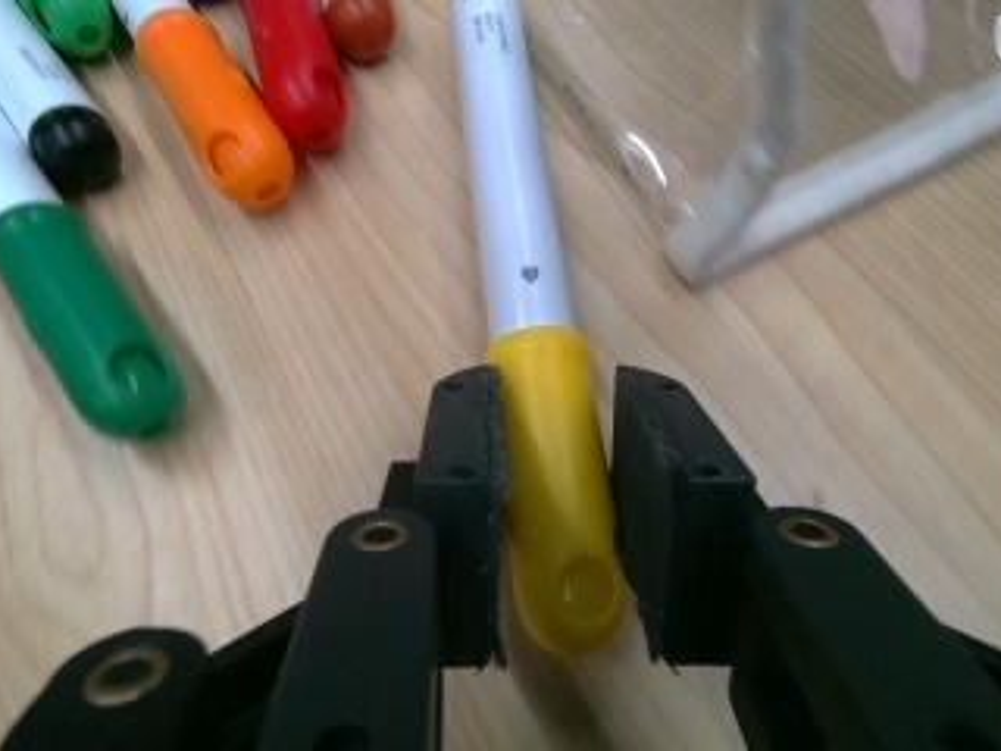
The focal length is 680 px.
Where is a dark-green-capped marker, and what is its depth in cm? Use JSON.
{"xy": [111, 361], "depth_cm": 10.4}
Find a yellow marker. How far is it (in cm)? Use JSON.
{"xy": [567, 574], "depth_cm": 8.1}
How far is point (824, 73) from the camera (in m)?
0.154
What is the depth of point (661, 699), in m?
0.099
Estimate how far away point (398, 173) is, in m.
0.140
